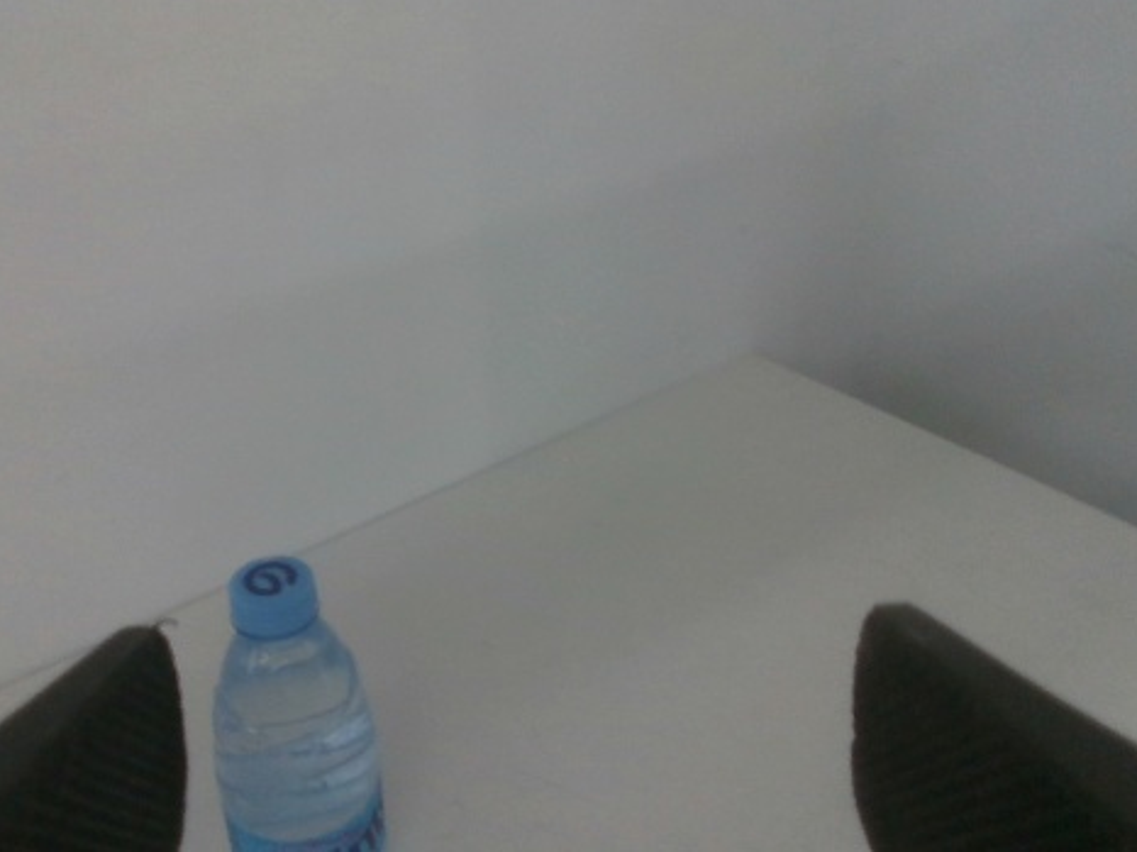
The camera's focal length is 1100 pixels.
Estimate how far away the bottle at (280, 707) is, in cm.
41.6
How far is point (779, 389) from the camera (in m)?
0.841
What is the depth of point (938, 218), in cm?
89.1
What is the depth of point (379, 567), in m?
0.687
